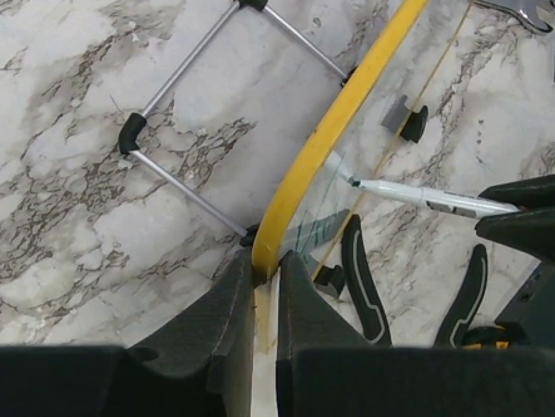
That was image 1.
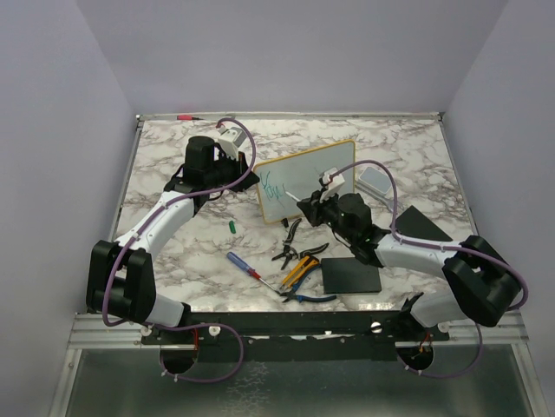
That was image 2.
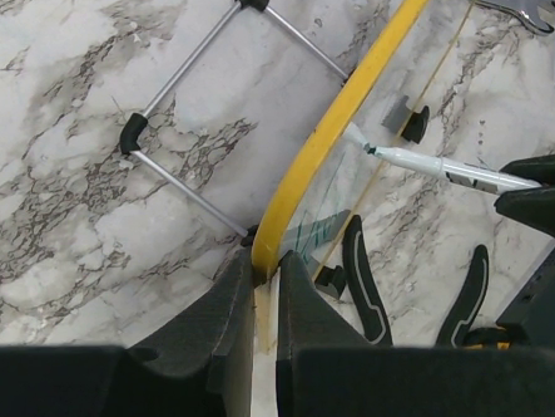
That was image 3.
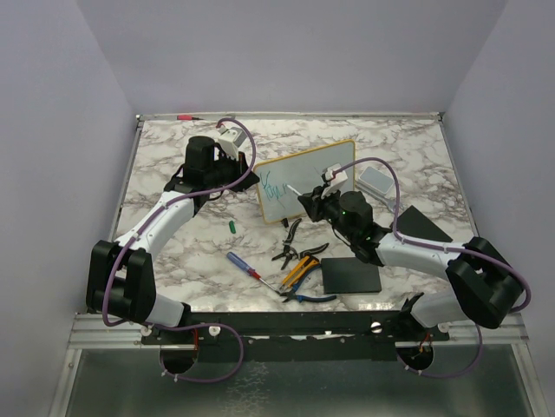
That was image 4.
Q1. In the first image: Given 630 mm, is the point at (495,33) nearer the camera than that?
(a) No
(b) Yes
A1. b

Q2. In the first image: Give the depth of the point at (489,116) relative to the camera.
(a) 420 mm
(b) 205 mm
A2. a

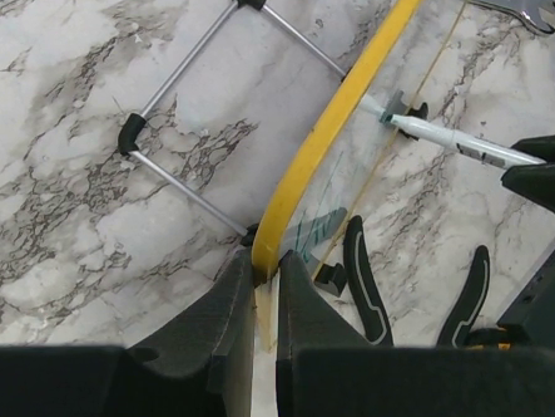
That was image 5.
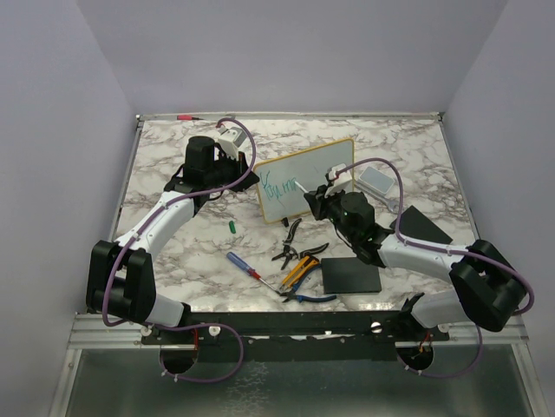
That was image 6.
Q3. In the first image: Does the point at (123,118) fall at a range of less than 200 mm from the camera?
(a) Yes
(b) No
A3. b

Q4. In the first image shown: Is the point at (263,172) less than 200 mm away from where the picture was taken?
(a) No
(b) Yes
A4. a

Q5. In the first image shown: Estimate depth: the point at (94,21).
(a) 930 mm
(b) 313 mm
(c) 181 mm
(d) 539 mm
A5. b

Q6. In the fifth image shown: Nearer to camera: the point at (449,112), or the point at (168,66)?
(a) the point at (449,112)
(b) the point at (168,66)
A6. b

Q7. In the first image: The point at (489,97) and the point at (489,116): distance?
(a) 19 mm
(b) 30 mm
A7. a

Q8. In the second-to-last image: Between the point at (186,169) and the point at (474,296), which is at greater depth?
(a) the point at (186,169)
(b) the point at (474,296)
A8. b

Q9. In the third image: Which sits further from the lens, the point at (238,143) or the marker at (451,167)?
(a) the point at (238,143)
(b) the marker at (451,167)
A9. a

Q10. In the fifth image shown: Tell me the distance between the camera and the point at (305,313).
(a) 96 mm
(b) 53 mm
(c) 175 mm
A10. a

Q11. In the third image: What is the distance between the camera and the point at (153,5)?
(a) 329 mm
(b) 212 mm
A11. a

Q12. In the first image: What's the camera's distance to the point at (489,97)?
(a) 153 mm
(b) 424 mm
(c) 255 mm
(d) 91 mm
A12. b

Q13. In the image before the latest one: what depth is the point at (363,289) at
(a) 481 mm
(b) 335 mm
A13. b

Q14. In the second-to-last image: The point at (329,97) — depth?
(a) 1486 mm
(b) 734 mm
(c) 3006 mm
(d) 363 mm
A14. d

